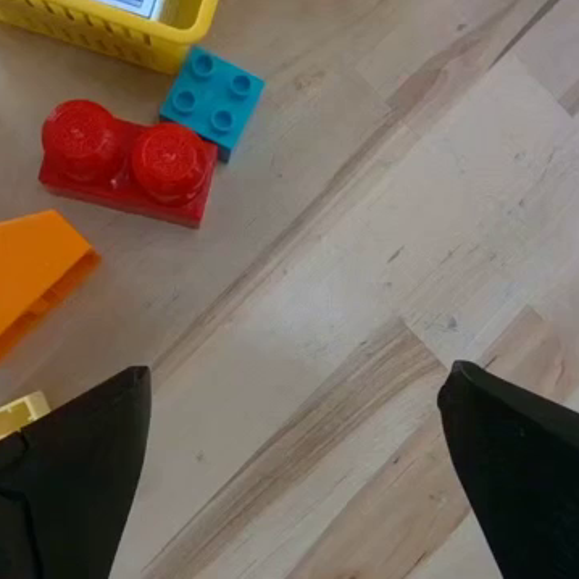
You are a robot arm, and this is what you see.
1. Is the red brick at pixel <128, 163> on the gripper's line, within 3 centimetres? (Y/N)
N
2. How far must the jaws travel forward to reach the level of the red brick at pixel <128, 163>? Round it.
9 centimetres
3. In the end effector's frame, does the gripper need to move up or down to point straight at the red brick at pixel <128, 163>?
up
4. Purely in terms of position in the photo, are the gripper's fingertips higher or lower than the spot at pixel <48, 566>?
higher
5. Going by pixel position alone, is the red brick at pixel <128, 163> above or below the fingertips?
above
